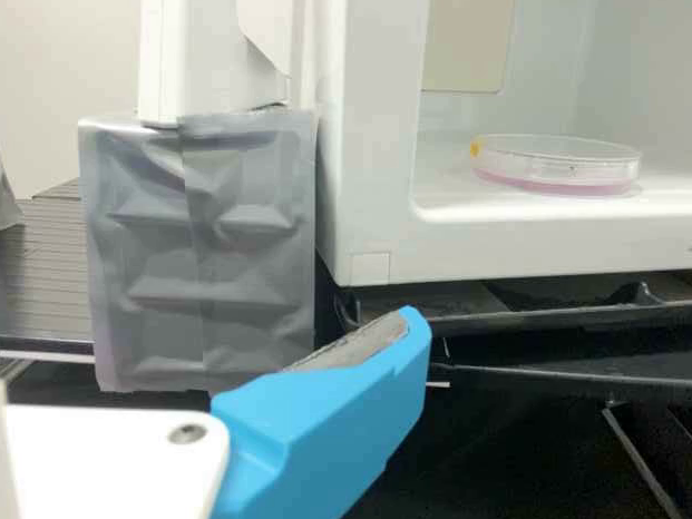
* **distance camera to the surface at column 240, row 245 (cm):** 17.9
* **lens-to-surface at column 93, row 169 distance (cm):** 16.6
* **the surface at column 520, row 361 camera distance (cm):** 22.4
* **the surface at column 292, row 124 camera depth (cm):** 17.0
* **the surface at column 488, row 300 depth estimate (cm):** 25.9
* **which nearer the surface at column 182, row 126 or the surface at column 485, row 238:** surface at column 182, row 126
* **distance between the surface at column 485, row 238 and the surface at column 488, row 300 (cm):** 3.7
